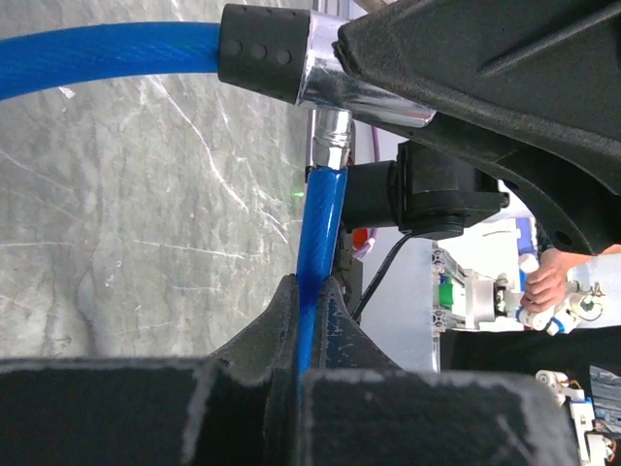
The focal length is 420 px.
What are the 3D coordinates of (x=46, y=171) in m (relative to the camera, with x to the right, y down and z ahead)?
(-0.110, -0.026, 0.179)

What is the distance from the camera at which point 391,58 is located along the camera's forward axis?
0.101 m

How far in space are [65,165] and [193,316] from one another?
0.347 ft

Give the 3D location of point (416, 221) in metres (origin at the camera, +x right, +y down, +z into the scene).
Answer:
(0.088, -0.009, 0.341)

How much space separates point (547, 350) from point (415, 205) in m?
0.761

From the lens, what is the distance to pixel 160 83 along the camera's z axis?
0.237 meters

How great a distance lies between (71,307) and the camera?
0.184 m

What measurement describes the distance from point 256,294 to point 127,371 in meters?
0.271

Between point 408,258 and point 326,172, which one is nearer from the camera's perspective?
point 326,172

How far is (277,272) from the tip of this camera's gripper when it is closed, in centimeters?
18.1

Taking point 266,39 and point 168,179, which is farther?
point 168,179

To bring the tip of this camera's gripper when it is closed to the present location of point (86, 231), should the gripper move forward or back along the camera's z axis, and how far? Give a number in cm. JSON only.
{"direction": "forward", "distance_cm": 4.4}

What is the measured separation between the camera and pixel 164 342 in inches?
8.95

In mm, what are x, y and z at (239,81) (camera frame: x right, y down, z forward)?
(-18, -39, 108)

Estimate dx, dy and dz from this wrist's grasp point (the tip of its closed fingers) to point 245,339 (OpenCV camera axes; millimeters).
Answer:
(-15, 4, -60)

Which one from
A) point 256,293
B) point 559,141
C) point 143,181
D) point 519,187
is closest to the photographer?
point 559,141

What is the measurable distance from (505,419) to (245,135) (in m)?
0.293

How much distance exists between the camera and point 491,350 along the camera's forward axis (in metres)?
0.949

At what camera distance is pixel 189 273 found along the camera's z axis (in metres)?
0.247

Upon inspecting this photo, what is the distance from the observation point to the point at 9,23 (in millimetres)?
170

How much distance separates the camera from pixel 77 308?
18.6 centimetres

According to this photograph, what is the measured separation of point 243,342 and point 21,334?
0.126 m

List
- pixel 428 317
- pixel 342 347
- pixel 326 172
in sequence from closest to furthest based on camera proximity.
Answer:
pixel 342 347, pixel 326 172, pixel 428 317

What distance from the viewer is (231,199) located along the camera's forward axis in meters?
0.285

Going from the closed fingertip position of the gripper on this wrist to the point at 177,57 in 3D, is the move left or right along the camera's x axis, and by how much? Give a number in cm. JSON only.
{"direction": "left", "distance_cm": 3.4}

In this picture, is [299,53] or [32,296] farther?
[32,296]

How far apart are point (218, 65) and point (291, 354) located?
0.072m
